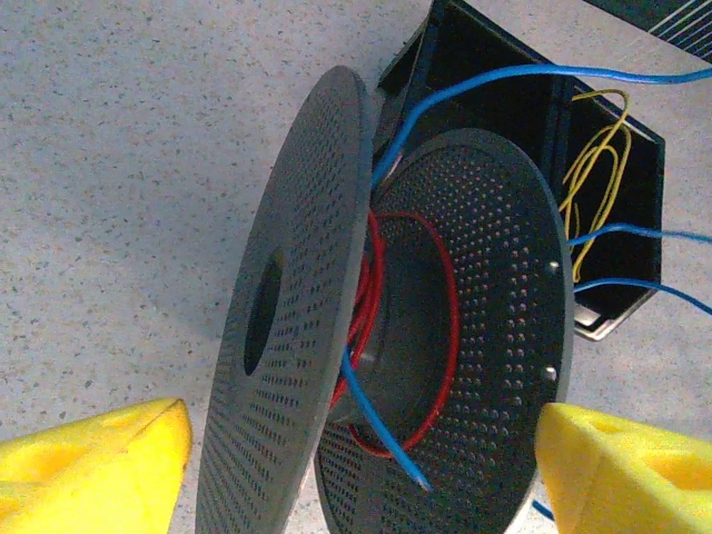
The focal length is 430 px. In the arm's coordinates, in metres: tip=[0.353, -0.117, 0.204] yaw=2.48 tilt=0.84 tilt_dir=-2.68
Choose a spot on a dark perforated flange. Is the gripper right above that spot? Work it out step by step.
Dark perforated flange: at (295, 288)
Spot straight below the gripper: (225, 396)
Gap right in the image: about -0.006 m, after correcting for the viewing angle (in raw pixels, the point is right of the landing spot)
Gap up in the image: about 0.036 m
Image right, in the arm's axes = (cos(yaw), sin(yaw)) = (cos(2.48), sin(2.48)) = (-0.789, 0.614)
Image up, in the arm's axes = (-sin(yaw), cos(yaw)) = (-0.614, -0.789)
Move = gap right * image right + gap up * image up = -0.006 * (-0.789, 0.614) + 0.036 * (-0.614, -0.789) = (-0.017, -0.032) m
New position = tip + move = (0.353, -0.117) + (-0.017, -0.032) = (0.336, -0.149) m
Length of the move = sqrt((-0.017)^2 + (-0.032)^2) = 0.036 m
Lined up (within 0.02 m)? 0.036 >= 0.02, so no
